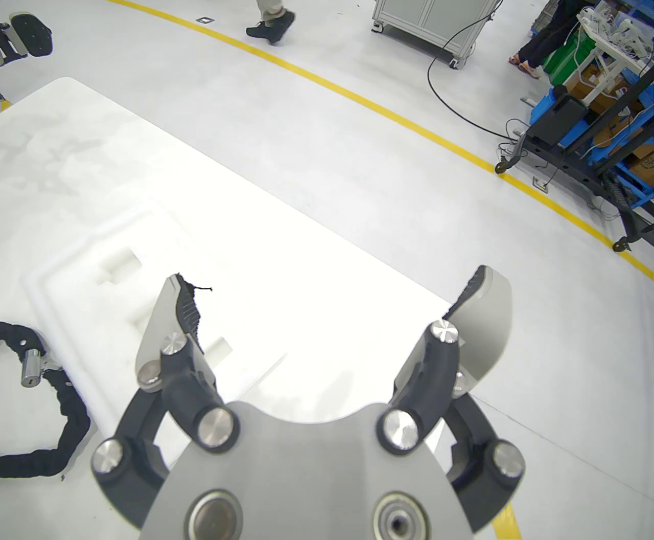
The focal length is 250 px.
What's the depth to point (86, 220), in metres? No need to be exact.
Answer:
0.4 m or so.
What's the z-distance of point (553, 190) from the camera, in metres? No need to be exact.
Answer:
1.6 m or so.
Figure out whether point (51, 224) or point (396, 119) is nearer the camera.
Answer:
Point (51, 224), by the look of it.
Which would the camera see as farther away: point (474, 431) or point (431, 139)?
Answer:
Point (431, 139), it's more distant.
Point (86, 220) and point (431, 139): distance, in metres? No need to be exact.
Answer:
About 1.9 m.
Along the viewing direction, how far away is point (364, 52), in metres? No need to be exact.
Answer:
2.1 m or so.
